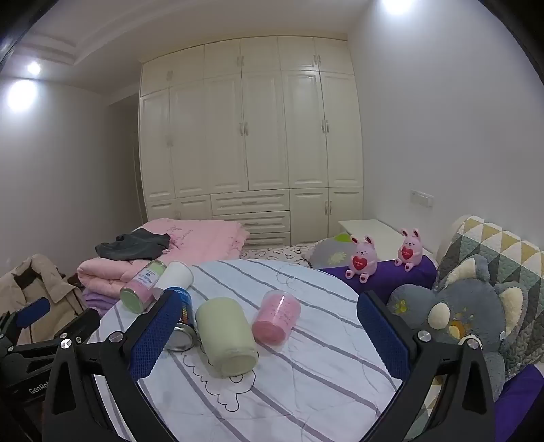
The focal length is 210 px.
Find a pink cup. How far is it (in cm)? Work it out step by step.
Pixel: (277, 316)
Endpoints: (258, 310), (293, 327)
Apparent span = sqrt((293 - 258)^2 + (327 - 310)^2) = 39 px
Real span ≈ 5.7 cm
Distance = focal length * real span / apparent span = 210 * 5.7 / 39 = 30.7 cm
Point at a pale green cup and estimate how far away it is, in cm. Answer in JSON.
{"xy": [226, 335], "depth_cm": 23.8}
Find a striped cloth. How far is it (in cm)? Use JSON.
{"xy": [306, 374], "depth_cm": 22.7}
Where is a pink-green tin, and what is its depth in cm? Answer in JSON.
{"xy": [143, 286], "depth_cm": 36.4}
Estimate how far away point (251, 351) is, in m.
0.228
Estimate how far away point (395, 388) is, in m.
0.180
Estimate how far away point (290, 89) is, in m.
1.688
